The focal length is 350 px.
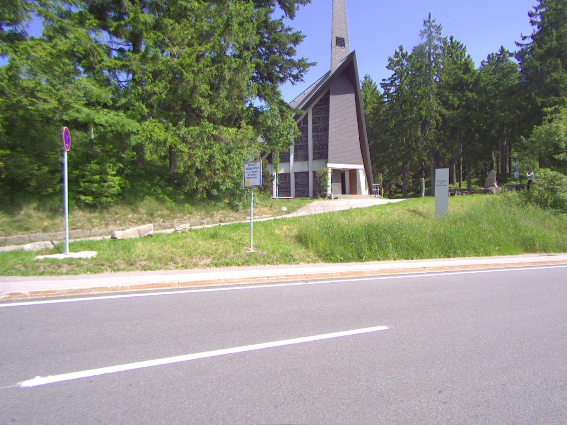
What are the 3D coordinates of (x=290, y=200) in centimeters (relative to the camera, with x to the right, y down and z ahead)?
(56, -87, 2703)

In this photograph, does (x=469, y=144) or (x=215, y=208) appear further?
(x=469, y=144)

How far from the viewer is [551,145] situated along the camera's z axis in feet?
83.6

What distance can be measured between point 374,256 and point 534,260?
5722 millimetres

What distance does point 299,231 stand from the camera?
41.8 ft

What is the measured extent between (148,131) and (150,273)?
8.24 meters

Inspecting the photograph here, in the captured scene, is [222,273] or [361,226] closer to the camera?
[222,273]

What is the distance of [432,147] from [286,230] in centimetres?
3533

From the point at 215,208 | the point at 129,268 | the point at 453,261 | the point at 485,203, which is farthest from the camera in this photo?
the point at 485,203

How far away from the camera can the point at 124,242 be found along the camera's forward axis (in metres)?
10.1

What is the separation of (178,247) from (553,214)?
69.5 feet

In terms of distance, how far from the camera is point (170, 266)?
30.5 ft

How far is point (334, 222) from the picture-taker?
1255cm

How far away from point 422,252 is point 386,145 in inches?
1509

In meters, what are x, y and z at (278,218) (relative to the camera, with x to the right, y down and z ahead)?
(-0.23, 0.24, 14.43)

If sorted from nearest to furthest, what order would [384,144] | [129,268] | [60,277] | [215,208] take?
[60,277]
[129,268]
[215,208]
[384,144]

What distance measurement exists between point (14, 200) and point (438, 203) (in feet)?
62.8

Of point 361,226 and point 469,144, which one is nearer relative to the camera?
point 361,226

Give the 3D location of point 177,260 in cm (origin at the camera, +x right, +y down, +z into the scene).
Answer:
(-292, 128, 964)

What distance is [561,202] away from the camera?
20935 millimetres

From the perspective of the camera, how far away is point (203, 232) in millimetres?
11358

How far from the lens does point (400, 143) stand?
4931cm

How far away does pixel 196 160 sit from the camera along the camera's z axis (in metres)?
15.8
